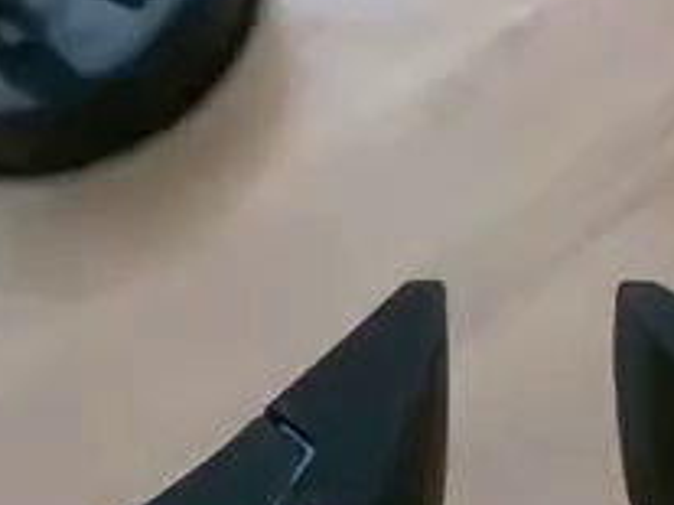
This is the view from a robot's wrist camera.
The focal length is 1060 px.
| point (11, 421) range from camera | 26.6 cm. |
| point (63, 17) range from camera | 29.6 cm. |
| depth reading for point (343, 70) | 30.1 cm. |
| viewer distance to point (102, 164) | 30.1 cm. |
